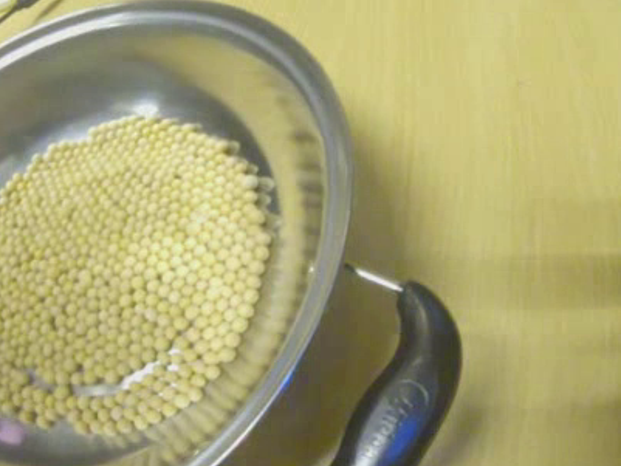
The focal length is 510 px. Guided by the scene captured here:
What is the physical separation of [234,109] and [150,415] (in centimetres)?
16.9

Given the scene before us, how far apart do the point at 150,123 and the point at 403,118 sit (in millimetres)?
140

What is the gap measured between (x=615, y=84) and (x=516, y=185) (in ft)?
0.44

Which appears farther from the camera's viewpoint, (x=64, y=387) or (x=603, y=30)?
(x=603, y=30)

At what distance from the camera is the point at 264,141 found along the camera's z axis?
0.759 ft

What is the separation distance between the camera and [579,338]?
19.0 centimetres

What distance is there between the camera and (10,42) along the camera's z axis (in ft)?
0.77

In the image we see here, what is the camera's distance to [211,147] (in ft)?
0.83

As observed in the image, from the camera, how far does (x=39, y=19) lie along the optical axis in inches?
16.46

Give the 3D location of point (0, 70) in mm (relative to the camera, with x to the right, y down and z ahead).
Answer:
(-177, -118, 239)

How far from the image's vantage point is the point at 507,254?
0.710ft

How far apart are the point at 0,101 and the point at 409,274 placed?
10.19 inches

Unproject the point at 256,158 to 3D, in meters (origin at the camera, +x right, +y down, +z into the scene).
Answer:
(-0.026, -0.042, 0.241)

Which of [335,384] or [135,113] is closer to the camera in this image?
[335,384]

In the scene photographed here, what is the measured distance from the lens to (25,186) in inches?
10.45

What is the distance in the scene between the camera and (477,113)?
0.27 metres

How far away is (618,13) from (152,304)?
0.43 metres

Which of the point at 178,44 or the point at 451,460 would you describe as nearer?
the point at 451,460

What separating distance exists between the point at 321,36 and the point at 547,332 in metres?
0.25

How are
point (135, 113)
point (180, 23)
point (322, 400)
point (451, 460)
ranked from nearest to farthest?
point (451, 460) → point (322, 400) → point (180, 23) → point (135, 113)

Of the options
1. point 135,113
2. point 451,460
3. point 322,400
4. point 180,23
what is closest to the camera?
point 451,460

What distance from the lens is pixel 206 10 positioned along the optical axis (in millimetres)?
213

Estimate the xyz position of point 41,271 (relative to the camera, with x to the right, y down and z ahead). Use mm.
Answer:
(-144, 19, 238)
